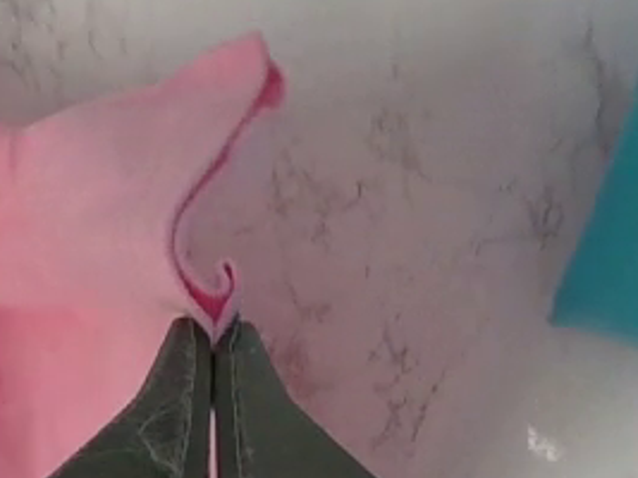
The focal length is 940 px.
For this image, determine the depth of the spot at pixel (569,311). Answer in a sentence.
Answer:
The picture puts the spot at pixel (569,311) at a depth of 33.8 cm.
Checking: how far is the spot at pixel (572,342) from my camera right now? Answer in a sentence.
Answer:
The spot at pixel (572,342) appears at a camera distance of 36.1 cm.
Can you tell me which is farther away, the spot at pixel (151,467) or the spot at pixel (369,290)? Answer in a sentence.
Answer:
Comparing the spot at pixel (151,467) with the spot at pixel (369,290), the object at greater depth is the spot at pixel (369,290).
